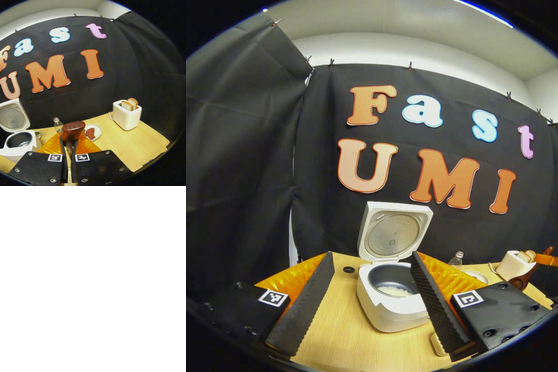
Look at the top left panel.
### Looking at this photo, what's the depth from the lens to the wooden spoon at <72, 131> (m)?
0.093 m.

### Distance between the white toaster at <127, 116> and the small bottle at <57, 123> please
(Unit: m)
0.403 m.

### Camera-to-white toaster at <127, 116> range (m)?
0.441 m.

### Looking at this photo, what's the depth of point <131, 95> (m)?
0.905 m.

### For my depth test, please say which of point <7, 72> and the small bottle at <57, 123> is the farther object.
Point <7, 72>.

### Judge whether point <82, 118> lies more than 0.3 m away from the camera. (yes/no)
Yes.

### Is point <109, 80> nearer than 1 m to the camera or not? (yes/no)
Yes.

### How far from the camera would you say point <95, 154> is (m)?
0.064 m.

